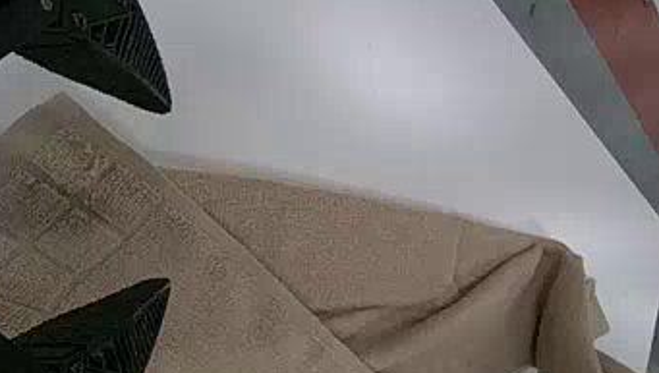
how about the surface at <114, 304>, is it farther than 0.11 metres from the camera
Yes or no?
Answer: Yes.
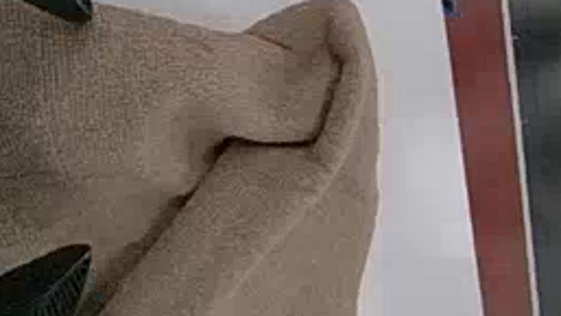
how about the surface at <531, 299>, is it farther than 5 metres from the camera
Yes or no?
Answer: No.
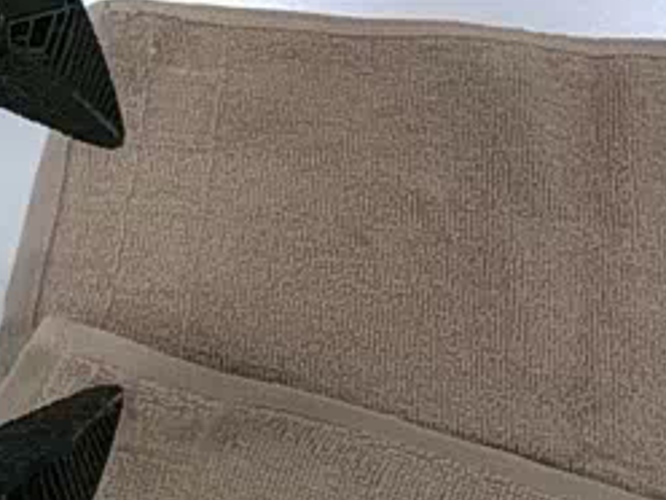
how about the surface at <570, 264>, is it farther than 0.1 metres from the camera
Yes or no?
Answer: Yes.
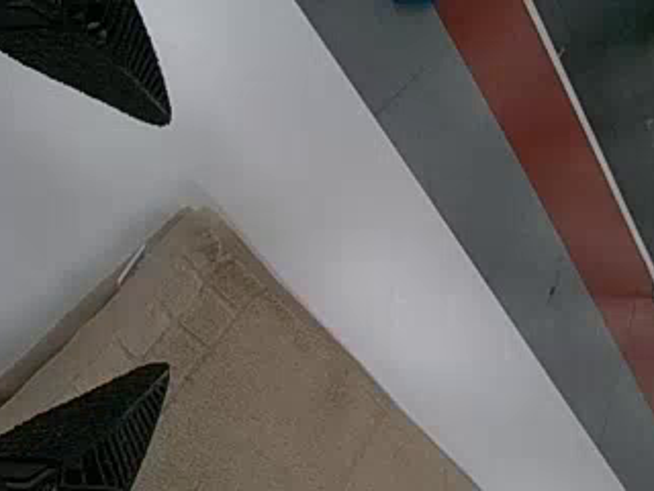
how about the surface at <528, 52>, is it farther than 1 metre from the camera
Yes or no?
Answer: Yes.
